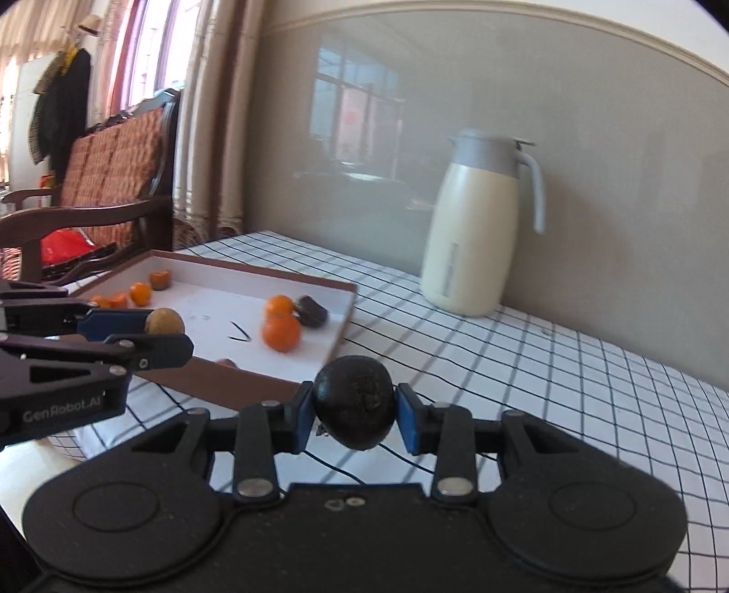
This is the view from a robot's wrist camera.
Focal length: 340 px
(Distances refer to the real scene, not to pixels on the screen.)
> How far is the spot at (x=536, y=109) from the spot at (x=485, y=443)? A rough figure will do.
59 cm
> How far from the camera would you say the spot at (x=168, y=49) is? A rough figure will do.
107 cm
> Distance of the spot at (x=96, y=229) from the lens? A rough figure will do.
102 cm
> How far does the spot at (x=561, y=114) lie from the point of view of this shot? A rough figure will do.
43 cm
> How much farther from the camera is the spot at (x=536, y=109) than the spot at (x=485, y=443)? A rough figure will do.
36 cm
